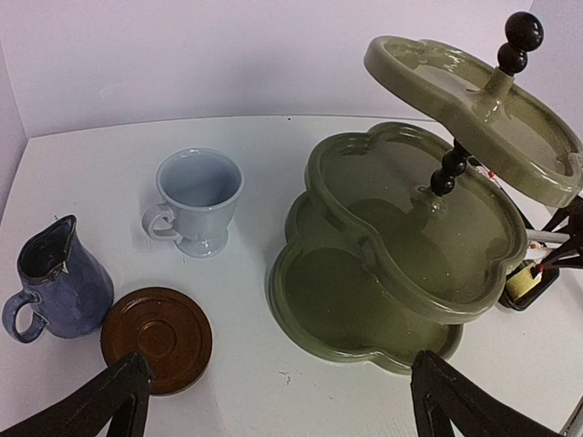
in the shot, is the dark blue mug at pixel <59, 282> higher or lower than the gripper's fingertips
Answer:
higher
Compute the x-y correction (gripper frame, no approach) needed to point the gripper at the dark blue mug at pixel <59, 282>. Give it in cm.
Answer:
left 18.6 cm and down 5.3 cm
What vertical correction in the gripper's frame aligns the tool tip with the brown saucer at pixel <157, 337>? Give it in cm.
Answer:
down 13.3 cm
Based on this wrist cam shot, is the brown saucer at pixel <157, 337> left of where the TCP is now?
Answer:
yes
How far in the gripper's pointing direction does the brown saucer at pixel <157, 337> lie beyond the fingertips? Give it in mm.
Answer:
126 mm
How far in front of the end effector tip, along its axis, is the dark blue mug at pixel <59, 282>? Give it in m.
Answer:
0.101 m
